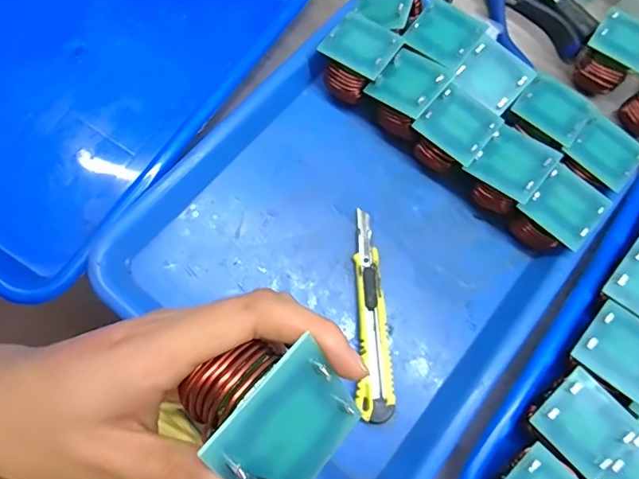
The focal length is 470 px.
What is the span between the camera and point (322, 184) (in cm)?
34.9

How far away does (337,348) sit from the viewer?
0.152 metres

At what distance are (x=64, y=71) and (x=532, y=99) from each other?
1.135 ft

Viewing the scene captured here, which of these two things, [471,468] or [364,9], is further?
[364,9]

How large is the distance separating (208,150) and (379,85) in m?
0.129

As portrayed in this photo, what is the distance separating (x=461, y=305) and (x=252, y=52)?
9.34 inches

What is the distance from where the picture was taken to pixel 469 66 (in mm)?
342

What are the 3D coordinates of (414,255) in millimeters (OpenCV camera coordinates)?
(68, 11, 345)

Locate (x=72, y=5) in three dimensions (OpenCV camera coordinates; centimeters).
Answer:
(-19.6, -18.6, 36.2)

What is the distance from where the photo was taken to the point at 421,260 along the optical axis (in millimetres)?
344

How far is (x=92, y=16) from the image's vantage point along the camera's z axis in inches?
14.28

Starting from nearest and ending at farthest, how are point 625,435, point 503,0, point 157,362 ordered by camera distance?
point 157,362 < point 625,435 < point 503,0

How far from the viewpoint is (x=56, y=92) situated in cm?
34.4

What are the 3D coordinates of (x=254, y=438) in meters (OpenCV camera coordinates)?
(-0.019, 0.058, 0.139)

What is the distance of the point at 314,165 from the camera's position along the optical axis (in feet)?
1.155

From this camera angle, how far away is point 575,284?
0.327 m

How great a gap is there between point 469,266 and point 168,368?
25.6 centimetres

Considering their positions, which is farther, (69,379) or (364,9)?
(364,9)

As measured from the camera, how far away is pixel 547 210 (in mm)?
319

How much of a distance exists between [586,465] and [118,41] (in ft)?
1.415

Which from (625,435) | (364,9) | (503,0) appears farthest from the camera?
(503,0)

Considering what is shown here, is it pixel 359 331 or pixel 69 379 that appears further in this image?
pixel 359 331

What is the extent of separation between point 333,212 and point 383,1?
0.161m
